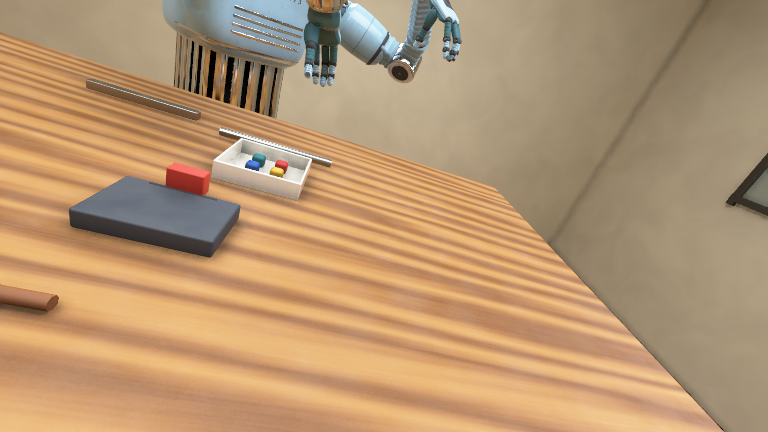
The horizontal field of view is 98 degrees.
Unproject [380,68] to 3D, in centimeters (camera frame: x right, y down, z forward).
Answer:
(-2.4, -102.1, 231.6)

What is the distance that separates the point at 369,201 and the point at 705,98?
2.616 meters

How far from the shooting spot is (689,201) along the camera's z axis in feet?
6.638

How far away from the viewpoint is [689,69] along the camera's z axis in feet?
7.351

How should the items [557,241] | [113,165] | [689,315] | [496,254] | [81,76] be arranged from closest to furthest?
[113,165], [496,254], [81,76], [689,315], [557,241]

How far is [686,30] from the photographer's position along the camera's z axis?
7.638ft

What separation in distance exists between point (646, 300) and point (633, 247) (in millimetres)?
367

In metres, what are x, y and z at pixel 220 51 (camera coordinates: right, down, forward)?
(-0.412, -0.414, 0.842)

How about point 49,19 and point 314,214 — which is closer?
point 314,214

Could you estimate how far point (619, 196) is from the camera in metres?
2.503

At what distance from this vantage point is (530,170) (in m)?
2.734

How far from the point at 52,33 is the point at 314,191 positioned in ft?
8.951

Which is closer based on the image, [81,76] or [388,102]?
[81,76]

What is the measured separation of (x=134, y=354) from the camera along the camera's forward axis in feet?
0.778

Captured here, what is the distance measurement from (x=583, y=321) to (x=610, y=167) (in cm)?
269.4

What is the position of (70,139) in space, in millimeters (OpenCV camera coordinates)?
(-430, -105, 459)

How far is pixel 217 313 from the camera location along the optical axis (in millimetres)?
290

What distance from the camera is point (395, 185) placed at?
733 mm

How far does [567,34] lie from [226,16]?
235.3cm

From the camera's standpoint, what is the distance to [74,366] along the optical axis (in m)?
0.218

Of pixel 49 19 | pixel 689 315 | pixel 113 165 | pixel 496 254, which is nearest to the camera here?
pixel 113 165

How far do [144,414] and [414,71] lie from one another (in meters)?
1.059
